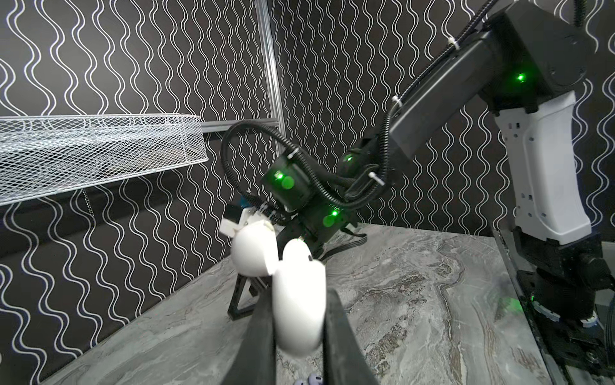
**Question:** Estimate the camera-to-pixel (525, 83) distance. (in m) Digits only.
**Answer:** 0.263

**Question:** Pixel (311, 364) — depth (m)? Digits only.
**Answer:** 0.343

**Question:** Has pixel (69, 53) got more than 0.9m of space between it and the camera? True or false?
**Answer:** False.

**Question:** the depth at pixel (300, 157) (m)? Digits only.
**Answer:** 0.273

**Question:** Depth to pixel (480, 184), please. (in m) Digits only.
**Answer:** 0.622

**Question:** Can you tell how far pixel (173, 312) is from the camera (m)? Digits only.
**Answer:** 0.498

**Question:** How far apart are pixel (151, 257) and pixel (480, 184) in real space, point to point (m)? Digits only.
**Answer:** 0.930

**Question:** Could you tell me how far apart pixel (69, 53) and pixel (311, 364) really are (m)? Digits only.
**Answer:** 0.728

